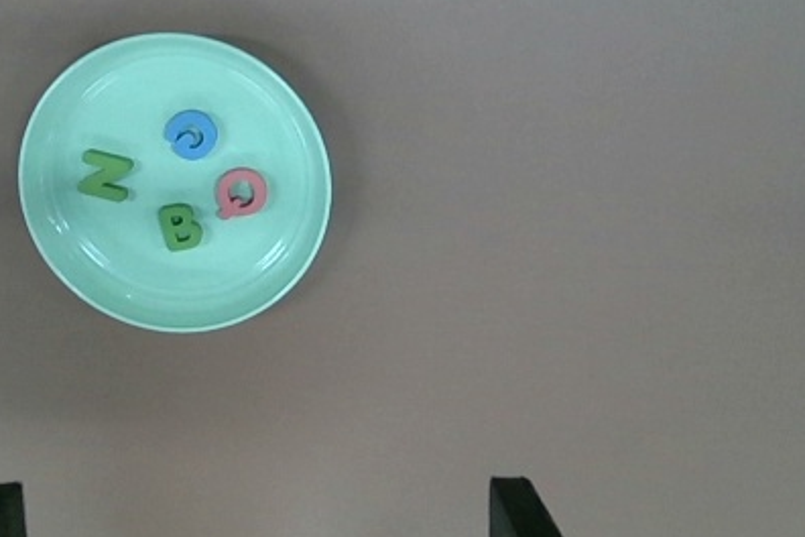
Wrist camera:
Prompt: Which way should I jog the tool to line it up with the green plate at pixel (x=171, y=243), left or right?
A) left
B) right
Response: A)

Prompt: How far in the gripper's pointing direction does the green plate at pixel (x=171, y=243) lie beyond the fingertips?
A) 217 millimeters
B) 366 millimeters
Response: B)

